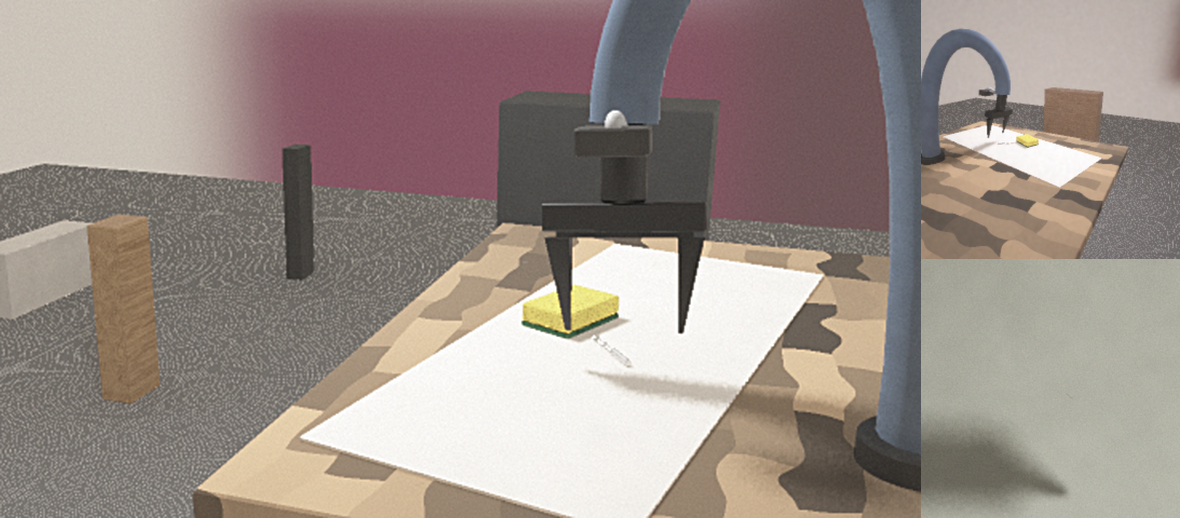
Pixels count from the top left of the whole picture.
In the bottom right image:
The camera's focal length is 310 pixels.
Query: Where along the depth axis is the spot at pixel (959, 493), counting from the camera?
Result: 19.5 cm
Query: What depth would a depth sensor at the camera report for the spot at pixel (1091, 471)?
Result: 20.2 cm
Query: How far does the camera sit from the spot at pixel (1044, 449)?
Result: 20.2 cm
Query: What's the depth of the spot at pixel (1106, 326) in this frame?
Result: 21.6 cm
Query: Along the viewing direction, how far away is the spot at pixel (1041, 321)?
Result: 21.4 cm
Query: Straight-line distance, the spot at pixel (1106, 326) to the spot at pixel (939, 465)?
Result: 14.4 cm
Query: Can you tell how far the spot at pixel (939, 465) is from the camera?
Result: 19.7 cm
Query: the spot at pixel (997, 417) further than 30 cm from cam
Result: no
